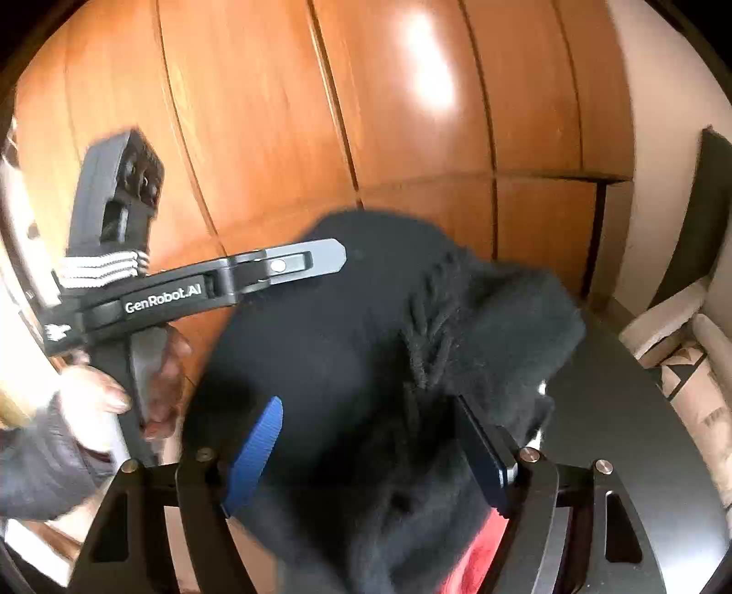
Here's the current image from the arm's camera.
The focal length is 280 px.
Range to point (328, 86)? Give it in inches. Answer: 17.0 in
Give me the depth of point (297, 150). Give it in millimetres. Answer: 513 mm
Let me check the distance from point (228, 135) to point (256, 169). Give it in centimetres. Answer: 11.1 cm
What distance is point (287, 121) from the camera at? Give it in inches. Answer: 18.5 in
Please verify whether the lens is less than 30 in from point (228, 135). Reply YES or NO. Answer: YES
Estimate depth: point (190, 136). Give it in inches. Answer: 17.5 in
